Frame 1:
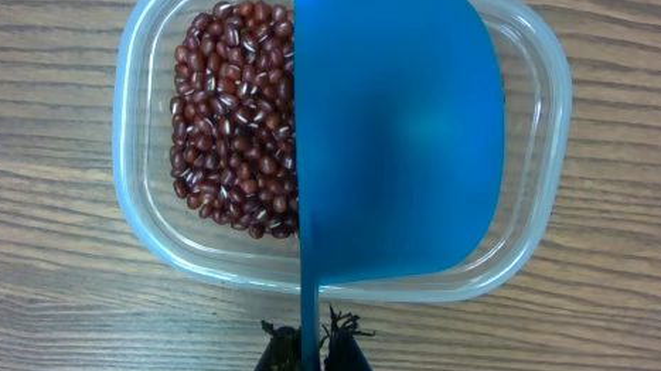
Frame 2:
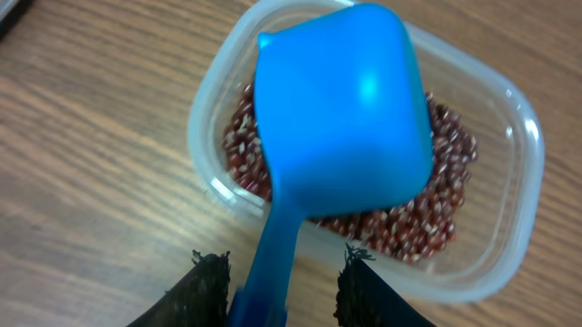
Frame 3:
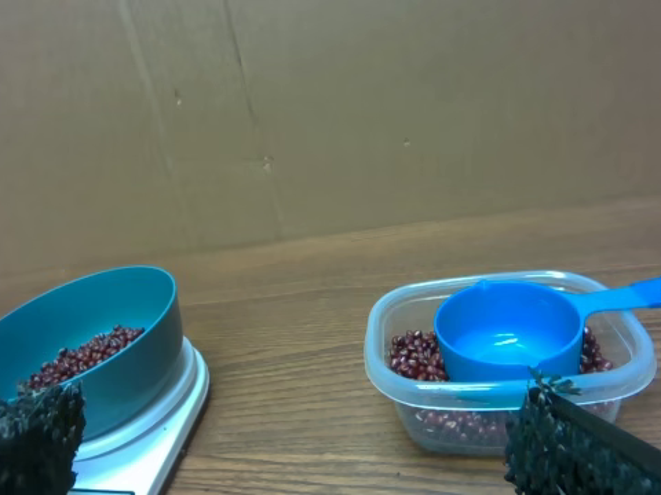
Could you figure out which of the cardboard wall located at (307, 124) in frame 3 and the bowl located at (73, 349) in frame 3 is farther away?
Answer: cardboard wall
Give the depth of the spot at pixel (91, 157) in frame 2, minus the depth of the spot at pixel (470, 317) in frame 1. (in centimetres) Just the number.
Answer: -8
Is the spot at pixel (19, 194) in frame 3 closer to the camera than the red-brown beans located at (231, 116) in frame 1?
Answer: No.
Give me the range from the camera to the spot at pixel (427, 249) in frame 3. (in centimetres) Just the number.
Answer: 55
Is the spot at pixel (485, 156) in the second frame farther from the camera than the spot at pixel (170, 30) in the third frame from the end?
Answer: Yes.
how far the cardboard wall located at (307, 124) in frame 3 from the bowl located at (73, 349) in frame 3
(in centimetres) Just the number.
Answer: 38
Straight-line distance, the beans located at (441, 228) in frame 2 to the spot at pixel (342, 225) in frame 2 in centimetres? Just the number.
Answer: 6
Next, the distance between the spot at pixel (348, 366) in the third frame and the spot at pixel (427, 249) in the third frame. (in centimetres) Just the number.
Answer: 22
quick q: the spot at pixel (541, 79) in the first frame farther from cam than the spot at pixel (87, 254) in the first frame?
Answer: No.
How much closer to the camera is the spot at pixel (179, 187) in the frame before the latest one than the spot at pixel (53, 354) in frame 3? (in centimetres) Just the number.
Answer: 20
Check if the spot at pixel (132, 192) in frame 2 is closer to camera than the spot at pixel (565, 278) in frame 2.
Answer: Yes.
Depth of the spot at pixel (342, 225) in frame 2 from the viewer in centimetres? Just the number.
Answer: 14
